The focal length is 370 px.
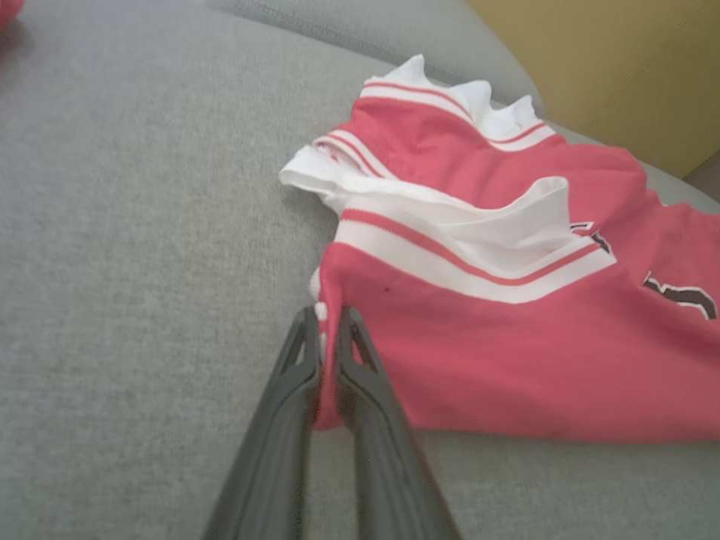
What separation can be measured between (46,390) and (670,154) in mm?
899

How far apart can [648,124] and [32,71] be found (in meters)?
0.805

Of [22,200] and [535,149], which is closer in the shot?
[22,200]

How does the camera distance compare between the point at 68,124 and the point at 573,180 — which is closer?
the point at 68,124

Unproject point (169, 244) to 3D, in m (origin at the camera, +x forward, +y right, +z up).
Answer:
(0.129, -0.070, 0.009)

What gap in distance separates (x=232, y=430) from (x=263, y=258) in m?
0.063

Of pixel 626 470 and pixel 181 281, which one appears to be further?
pixel 626 470

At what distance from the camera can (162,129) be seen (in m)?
0.160

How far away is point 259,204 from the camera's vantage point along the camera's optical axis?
0.157 metres

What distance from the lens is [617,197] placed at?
231 mm

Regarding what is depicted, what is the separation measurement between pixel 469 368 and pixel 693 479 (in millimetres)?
141

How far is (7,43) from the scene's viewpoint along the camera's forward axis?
15.7cm

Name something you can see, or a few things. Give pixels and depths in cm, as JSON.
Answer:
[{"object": "garment", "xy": [521, 361], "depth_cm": 14.5}, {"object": "yellow cushion", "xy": [633, 68], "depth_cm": 56.5}]

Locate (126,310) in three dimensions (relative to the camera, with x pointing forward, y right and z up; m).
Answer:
(0.111, -0.075, -0.013)

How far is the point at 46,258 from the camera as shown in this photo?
0.357ft

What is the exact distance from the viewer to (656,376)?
0.173 meters

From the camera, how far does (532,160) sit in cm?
24.3

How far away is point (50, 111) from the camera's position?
14.2 centimetres
